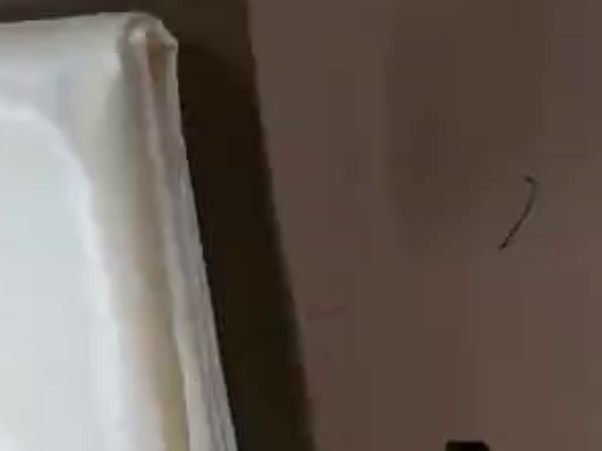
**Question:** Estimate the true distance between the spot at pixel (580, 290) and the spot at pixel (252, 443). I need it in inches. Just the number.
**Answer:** 4

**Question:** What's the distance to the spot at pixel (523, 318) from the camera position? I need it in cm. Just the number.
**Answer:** 21

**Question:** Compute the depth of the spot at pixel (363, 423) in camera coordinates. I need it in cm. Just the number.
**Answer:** 24

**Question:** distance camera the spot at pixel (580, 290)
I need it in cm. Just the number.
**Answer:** 20

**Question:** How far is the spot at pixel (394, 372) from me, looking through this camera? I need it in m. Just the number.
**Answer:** 0.22

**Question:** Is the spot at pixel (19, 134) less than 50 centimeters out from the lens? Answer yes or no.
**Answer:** yes

